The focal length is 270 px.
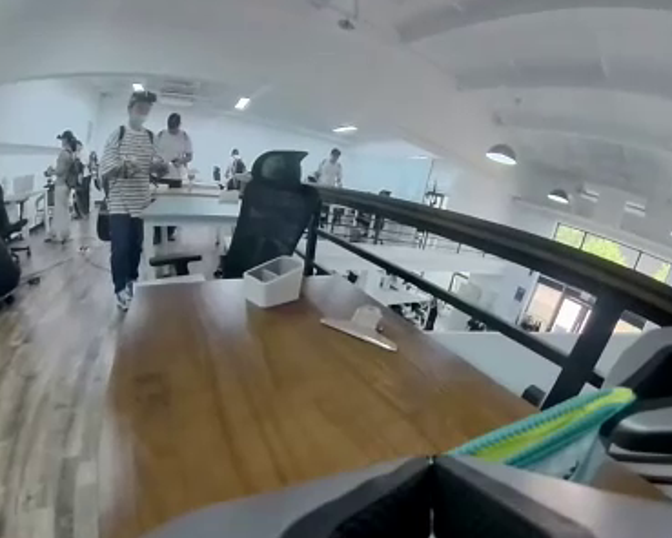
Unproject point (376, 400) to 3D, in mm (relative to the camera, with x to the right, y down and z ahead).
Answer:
(51, 192, 371)

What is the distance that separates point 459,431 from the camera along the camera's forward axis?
0.307 metres

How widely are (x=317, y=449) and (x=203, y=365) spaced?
23.6 centimetres

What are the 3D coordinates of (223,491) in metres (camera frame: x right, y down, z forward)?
(-0.129, 0.208, 0.225)

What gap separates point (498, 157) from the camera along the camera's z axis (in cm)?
376.4

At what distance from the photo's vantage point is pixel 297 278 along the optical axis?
691 mm

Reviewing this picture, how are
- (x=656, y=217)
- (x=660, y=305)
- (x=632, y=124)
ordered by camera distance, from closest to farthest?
(x=660, y=305) → (x=632, y=124) → (x=656, y=217)

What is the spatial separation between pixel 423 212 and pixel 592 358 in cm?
59.7

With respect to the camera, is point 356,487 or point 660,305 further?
point 660,305

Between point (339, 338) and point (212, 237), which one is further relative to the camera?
point (212, 237)

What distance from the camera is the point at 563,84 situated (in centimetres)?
283.1

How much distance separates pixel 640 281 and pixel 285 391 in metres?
0.633

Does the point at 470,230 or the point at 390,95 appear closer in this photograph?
the point at 470,230

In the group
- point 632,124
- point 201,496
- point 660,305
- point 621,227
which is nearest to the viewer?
point 201,496

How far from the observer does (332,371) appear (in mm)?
437

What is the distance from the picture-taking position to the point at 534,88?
3.272 metres

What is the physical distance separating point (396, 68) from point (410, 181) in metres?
2.083

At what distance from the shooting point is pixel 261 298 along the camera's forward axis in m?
0.638

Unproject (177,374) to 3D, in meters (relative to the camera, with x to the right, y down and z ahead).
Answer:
(-0.245, 0.145, 0.392)

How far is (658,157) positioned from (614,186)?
1348mm

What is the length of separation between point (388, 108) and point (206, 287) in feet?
15.101

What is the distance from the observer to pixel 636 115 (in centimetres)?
224.5

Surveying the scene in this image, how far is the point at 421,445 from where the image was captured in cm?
28.6
